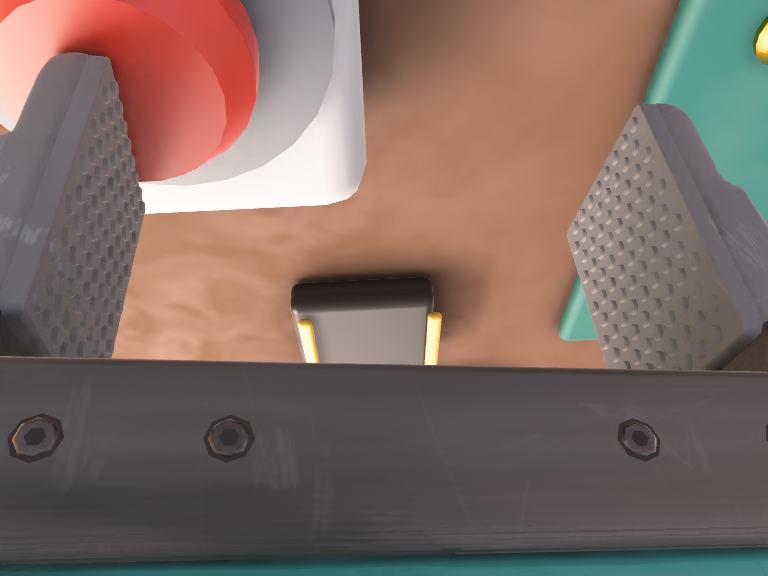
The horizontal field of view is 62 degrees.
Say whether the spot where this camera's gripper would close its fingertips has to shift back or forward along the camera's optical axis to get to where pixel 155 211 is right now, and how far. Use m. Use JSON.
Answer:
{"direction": "forward", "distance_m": 0.049}

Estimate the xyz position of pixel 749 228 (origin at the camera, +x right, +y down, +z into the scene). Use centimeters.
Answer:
(5.8, -1.0, 10.2)

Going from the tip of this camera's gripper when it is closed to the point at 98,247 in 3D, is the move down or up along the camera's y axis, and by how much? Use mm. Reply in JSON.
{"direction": "down", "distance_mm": 20}

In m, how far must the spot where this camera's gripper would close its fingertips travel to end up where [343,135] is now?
0.035

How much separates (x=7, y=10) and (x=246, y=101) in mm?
40

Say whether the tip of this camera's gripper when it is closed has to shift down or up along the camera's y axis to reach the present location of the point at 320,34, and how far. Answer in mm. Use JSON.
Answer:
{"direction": "up", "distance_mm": 24}

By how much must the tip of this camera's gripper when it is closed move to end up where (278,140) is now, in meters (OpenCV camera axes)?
(-0.023, -0.008, 0.018)

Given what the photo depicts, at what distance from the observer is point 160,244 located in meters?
0.254

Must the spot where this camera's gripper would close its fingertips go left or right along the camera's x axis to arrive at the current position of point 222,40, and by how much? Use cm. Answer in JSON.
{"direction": "left", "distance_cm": 2.7}

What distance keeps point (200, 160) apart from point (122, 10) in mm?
32

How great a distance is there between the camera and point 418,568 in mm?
59

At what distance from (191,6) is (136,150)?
3.1 centimetres

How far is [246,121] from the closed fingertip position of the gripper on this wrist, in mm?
27

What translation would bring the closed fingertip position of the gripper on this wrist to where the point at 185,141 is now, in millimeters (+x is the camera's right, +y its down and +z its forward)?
(-37, -2, -6)

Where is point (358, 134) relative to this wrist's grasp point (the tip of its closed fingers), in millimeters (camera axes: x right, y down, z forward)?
(-5, -14, 37)

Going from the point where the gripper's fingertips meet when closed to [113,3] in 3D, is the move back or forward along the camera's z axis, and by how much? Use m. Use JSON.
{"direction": "back", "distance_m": 0.029}

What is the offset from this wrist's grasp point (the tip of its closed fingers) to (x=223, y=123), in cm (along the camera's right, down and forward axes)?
(-2.9, -0.5, -0.9)

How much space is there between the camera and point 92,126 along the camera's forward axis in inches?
3.87

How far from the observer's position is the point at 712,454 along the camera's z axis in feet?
0.226

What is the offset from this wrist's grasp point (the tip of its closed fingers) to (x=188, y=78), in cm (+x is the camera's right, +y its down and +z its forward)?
(-3.3, -1.0, -1.7)
